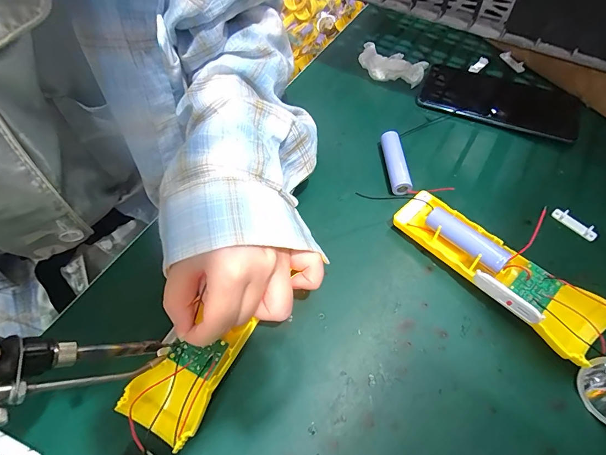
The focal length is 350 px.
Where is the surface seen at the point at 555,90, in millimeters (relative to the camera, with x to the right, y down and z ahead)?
(285, -155, 388)

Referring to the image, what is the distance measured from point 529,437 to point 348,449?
118 mm

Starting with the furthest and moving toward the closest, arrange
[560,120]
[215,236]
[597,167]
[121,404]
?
1. [560,120]
2. [597,167]
3. [121,404]
4. [215,236]

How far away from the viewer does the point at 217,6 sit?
245mm

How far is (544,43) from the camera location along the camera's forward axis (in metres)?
0.281

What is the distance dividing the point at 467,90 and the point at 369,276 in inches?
10.39

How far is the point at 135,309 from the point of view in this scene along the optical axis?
0.380 m

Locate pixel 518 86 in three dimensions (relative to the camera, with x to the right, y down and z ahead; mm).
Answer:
(245, -159, 390)

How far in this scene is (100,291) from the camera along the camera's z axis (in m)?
0.369

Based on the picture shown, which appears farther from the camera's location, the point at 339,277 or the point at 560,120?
the point at 560,120

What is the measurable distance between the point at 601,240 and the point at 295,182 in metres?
0.266

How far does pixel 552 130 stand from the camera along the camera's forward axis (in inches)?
13.58

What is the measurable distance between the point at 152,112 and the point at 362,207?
0.186 m

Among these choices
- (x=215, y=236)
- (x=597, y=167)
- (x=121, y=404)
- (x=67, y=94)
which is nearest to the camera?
(x=215, y=236)

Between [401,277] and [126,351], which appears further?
[401,277]

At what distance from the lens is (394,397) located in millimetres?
237

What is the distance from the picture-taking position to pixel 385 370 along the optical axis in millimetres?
245

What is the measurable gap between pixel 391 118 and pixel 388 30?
16.8 cm

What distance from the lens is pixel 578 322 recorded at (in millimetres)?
230

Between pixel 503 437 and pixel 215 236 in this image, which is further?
pixel 503 437

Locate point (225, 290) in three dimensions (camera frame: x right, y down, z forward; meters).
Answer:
(-0.043, 0.035, 0.195)

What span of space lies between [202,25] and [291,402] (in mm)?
273

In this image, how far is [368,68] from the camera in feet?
1.314
